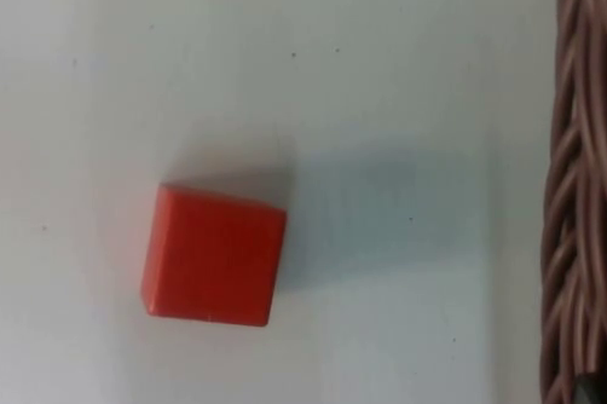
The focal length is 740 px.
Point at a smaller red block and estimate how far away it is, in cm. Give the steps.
Position in the image: (210, 257)
Edges: (202, 320), (224, 195)
Size in the image = √((224 - 202)² + (320 - 195)²) = 127 px
Real size ≈ 3.2 cm
Depth = focal length × real size / size in the image = 740 × 3.2 / 127 = 18.6 cm
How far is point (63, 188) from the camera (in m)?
0.187
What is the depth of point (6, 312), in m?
0.185
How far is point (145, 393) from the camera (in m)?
0.200
